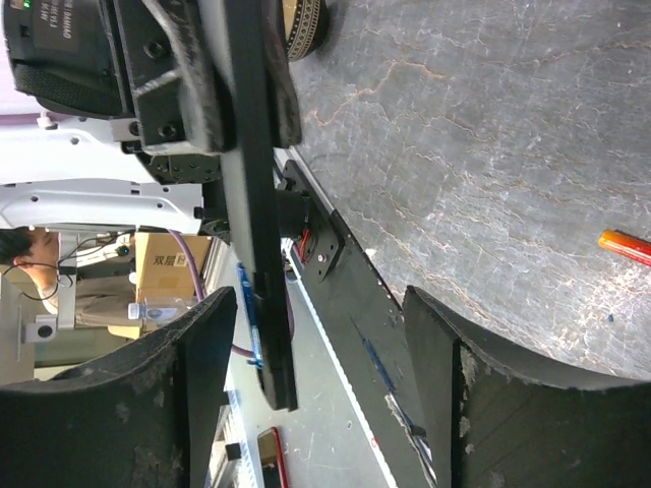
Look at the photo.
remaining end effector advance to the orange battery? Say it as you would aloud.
five centimetres
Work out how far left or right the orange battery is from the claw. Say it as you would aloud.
right sixteen centimetres
